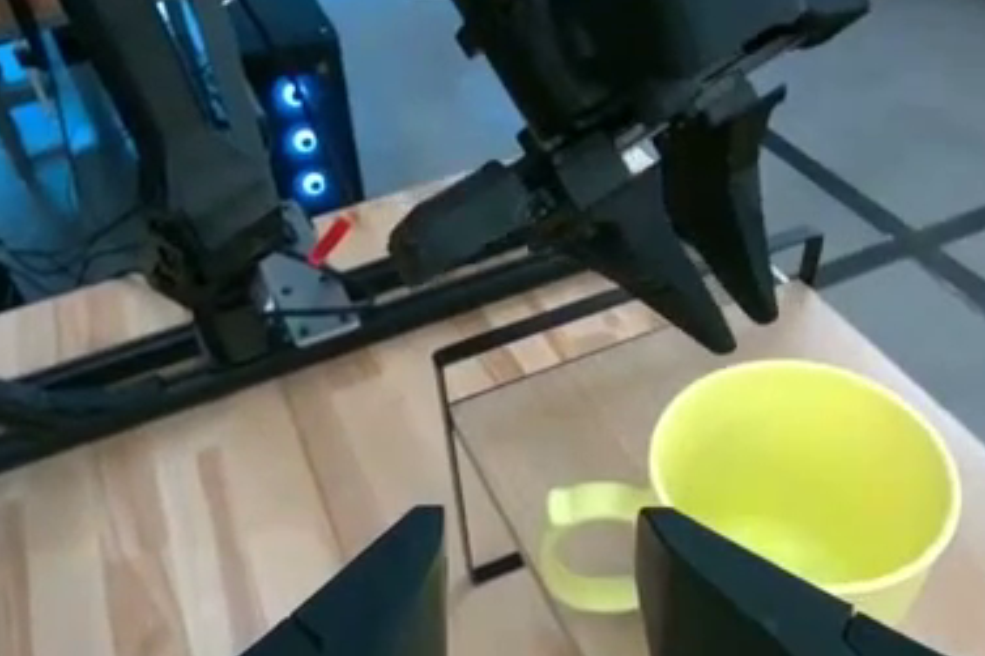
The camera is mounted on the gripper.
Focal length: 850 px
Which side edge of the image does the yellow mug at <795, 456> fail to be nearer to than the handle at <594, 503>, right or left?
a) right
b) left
b
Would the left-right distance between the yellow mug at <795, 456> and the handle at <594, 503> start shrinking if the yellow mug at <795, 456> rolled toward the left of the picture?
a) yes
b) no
a
